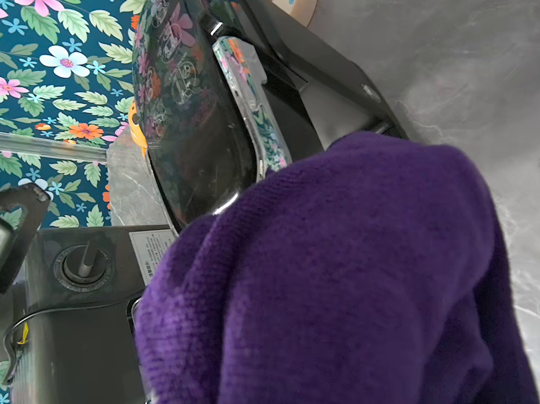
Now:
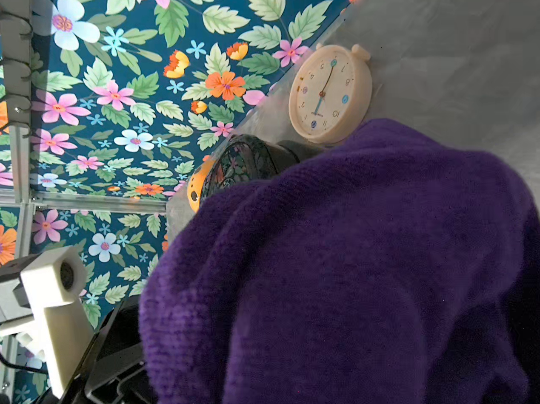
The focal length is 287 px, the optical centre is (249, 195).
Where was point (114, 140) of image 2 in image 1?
[40, 59]
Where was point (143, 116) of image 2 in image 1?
[74, 29]
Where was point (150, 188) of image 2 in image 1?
[87, 129]
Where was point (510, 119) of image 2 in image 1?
[437, 2]
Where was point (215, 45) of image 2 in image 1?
out of view
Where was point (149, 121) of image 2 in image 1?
[82, 37]
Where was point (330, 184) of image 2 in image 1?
moved
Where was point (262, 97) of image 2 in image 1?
hidden
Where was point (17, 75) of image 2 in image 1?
out of view
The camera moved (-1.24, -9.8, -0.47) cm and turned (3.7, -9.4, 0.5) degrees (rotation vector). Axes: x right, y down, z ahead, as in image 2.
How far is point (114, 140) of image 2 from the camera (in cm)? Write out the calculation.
Same point in image 1: (40, 59)
Lens distortion: small, but non-square pixels can throw off triangulation
Estimated depth ≈ 67.7 cm
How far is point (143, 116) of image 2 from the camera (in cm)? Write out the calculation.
Same point in image 1: (74, 29)
Lens distortion: small, but non-square pixels can throw off triangulation
Estimated depth ≈ 61.7 cm
